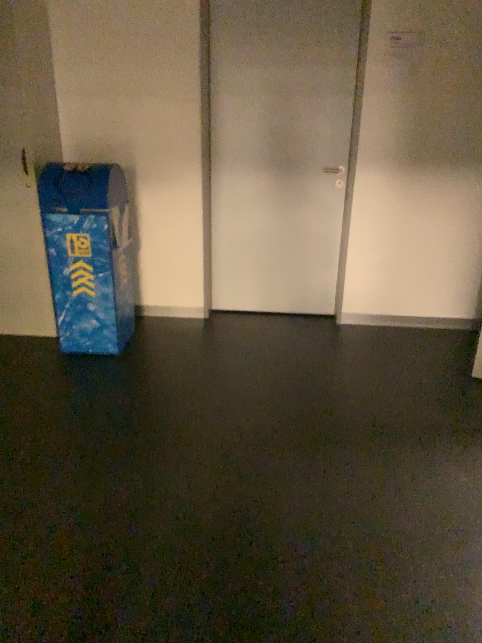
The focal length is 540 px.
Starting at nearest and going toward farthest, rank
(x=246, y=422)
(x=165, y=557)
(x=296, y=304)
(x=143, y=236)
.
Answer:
1. (x=165, y=557)
2. (x=246, y=422)
3. (x=143, y=236)
4. (x=296, y=304)

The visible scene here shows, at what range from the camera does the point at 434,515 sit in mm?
2027

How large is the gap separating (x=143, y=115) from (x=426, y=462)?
2.54 metres

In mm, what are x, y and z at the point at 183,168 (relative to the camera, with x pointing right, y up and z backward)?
(-360, 927, -3410)

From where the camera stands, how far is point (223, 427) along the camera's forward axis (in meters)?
2.56

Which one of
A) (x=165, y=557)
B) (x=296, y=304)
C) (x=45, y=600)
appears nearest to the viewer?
(x=45, y=600)

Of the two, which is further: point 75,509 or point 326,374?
point 326,374

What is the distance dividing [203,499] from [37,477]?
693mm

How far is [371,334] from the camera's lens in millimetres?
3559

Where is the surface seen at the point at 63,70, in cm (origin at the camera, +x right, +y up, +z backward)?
(-106, 146, -322)

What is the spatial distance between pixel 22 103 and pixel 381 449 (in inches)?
105

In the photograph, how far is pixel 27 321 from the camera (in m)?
3.44

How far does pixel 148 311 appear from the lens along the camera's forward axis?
3.85 metres

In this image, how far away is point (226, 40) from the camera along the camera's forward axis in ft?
10.6

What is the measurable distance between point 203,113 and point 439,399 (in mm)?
2228

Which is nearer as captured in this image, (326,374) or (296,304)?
(326,374)

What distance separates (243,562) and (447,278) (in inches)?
97.5

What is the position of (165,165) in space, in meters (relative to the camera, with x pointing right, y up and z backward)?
(-0.47, 0.94, -3.41)

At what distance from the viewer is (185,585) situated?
1707 millimetres

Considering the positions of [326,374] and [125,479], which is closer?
[125,479]

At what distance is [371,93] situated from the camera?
316cm

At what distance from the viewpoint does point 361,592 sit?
1.70 meters

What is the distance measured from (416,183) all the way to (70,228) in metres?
2.10
